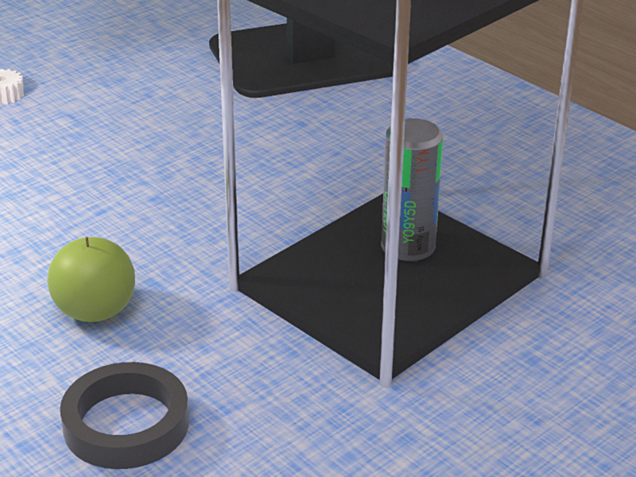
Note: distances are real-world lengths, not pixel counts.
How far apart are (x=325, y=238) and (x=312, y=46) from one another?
0.39 metres

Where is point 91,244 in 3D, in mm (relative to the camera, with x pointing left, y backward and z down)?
(205, -1163, 5)

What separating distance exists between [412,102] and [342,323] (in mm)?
446

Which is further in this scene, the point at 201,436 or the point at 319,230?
the point at 319,230

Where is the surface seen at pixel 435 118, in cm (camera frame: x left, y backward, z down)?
(-13.7, -150.5, -14.1)

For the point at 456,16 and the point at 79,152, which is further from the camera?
the point at 79,152

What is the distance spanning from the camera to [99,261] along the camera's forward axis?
1.15m

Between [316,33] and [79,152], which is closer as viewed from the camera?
[79,152]

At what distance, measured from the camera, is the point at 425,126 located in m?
1.19

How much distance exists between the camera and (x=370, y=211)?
4.330 feet

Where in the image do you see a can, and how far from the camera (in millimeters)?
(416, 189), 1194 millimeters

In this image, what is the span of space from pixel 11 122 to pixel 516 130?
58.3 centimetres

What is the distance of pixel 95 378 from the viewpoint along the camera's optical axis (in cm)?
108.8

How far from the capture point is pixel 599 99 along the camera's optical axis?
123.23 inches

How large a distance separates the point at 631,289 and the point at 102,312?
50.0cm

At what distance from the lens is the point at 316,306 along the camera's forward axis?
1.19 metres

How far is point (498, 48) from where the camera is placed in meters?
3.35

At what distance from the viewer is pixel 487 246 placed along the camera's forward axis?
49.95 inches
